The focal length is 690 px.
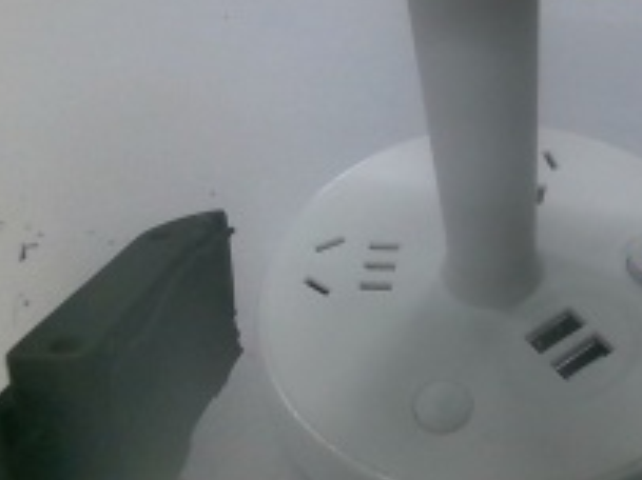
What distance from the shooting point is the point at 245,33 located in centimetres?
32.5

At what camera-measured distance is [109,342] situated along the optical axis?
0.238 feet

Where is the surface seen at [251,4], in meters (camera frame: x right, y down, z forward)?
(-0.033, -0.117, 0.344)

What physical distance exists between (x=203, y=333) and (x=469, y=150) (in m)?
0.06

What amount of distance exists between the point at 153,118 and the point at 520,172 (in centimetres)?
19.5

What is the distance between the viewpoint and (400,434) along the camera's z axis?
0.450 feet

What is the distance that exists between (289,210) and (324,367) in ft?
0.30

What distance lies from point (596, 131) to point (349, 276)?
0.386 ft

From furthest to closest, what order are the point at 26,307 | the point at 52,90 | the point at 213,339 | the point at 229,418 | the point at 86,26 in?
the point at 86,26, the point at 52,90, the point at 26,307, the point at 229,418, the point at 213,339

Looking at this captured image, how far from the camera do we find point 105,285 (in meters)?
0.08

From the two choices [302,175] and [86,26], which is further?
[86,26]

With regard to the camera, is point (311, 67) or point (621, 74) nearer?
point (621, 74)

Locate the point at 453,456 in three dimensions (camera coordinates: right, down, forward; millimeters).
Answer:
(26, 41, 131)

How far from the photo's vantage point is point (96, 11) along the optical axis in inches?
14.52

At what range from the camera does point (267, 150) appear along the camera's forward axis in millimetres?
259

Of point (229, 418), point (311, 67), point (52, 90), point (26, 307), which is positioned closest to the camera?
point (229, 418)

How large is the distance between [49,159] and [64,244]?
0.05m

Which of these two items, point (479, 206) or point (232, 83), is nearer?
point (479, 206)

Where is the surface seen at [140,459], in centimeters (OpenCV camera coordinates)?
(-1.8, 2.3, 7.7)

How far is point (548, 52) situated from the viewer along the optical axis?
26.9 cm

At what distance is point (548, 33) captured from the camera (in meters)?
0.28

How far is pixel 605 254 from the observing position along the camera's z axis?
15.5 cm

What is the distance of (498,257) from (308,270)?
50 mm
